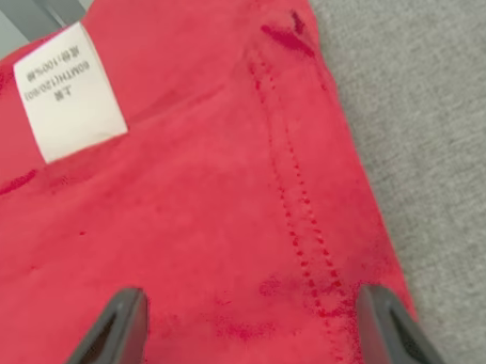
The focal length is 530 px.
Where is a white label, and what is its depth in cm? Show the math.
Position in the image: (72, 93)
Edges: (45, 43), (87, 148)
Size in the image = √((87 − 45)² + (148 − 43)²) = 113 px
True size ≈ 3.2 cm
Depth = focal length × true size / size in the image = 530 × 3.2 / 113 = 15.0 cm
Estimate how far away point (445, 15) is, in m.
0.138
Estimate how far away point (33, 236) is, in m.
0.160
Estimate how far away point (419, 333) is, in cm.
8.7
